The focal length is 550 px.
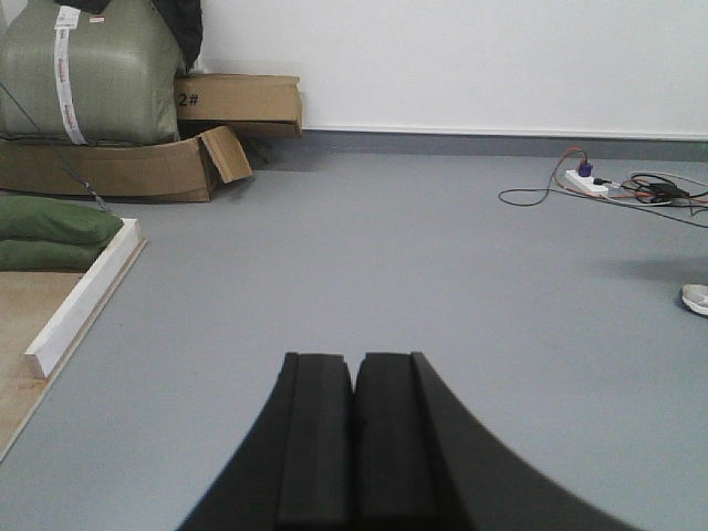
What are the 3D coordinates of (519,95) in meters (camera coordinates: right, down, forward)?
(0.733, -0.670, 2.458)

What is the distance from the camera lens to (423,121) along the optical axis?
8.341 ft

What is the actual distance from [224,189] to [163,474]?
133.8 cm

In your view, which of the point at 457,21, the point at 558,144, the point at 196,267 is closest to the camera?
the point at 196,267

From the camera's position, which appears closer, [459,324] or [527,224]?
[459,324]

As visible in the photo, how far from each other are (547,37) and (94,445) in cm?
220.1

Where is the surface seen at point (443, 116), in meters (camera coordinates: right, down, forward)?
(0.406, -0.595, 2.528)

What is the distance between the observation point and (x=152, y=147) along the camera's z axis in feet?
6.534

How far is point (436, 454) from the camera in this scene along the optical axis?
0.095m

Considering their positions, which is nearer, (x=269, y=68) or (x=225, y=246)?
(x=225, y=246)

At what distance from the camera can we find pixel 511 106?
248.9 centimetres

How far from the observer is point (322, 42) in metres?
2.367

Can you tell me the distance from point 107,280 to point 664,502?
4.910 ft

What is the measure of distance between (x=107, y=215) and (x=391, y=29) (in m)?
1.371

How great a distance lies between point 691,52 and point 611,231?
0.954m

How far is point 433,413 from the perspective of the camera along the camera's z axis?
10.5 cm

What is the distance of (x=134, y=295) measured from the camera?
163.4 centimetres

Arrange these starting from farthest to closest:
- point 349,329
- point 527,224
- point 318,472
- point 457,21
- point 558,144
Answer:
1. point 558,144
2. point 457,21
3. point 527,224
4. point 349,329
5. point 318,472

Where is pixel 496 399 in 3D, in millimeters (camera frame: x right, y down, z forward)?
(336, 367, 1310)

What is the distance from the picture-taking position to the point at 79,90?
1.910 meters

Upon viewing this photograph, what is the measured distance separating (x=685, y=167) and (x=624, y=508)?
195.7 cm

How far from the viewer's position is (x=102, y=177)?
6.764 ft

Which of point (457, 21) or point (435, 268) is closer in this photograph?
point (435, 268)
